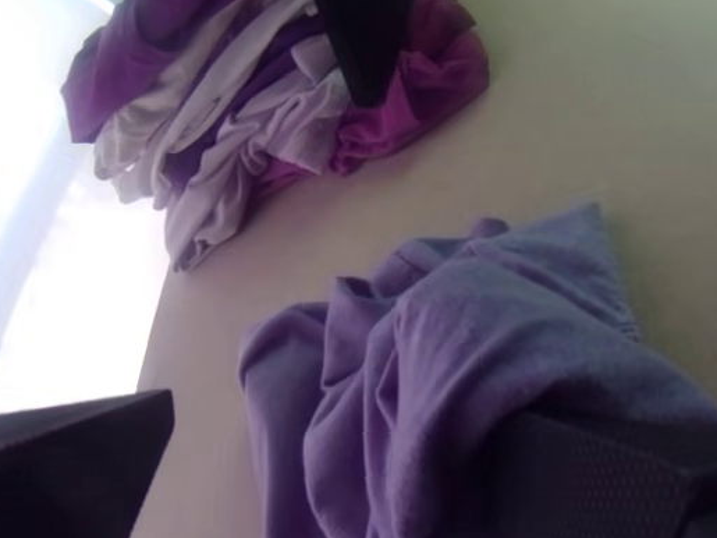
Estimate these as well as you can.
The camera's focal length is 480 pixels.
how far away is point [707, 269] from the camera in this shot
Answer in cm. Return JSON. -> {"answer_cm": 14}
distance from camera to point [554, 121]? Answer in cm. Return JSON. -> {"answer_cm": 23}
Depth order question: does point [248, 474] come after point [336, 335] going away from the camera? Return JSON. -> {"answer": true}
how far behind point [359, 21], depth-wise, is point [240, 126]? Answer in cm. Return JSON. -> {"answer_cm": 19}
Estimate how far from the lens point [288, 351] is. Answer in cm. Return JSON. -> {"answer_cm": 22}
